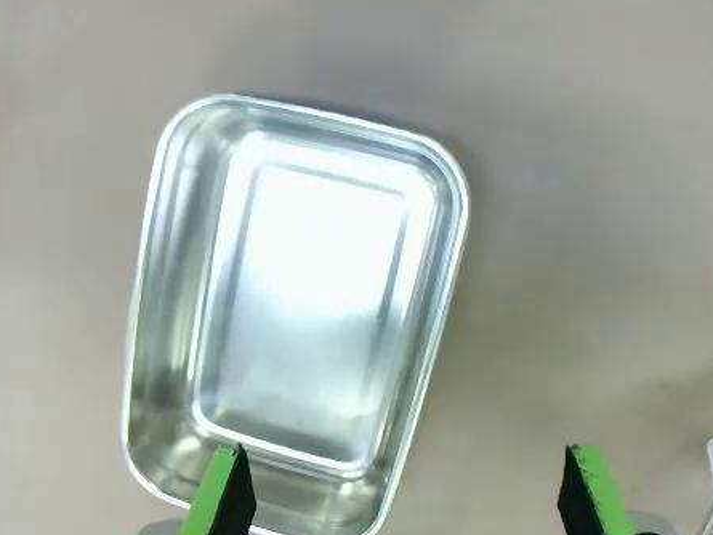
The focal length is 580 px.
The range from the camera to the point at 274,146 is 26.9 cm.
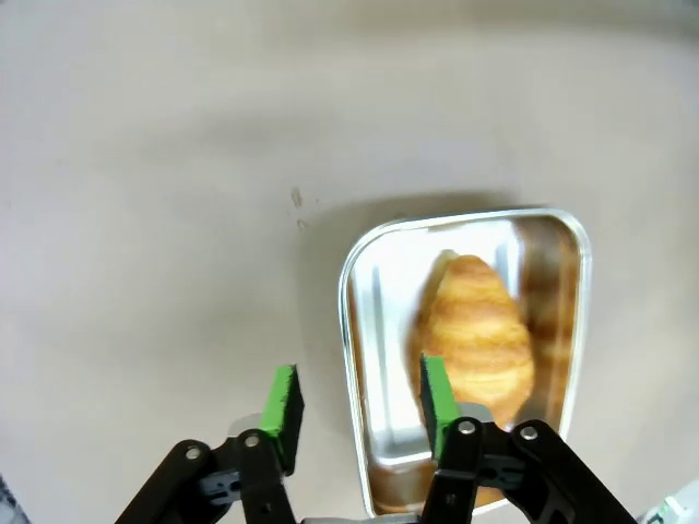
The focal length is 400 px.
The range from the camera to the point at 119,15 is 16.5 cm.
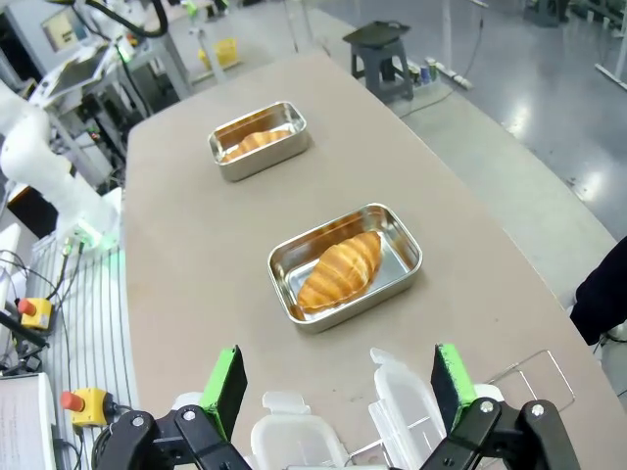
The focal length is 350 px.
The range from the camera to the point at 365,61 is 202.2 cm.
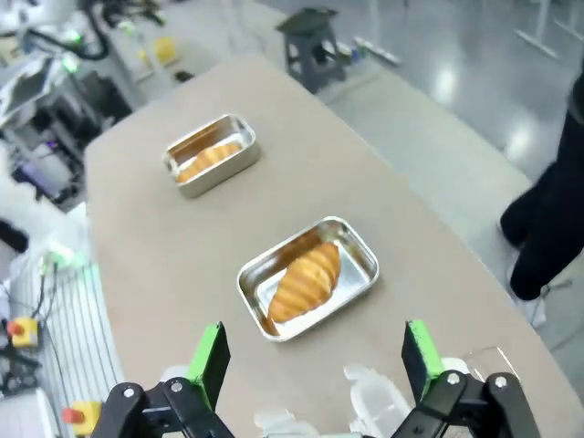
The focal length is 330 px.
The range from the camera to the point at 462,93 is 188.1 cm.
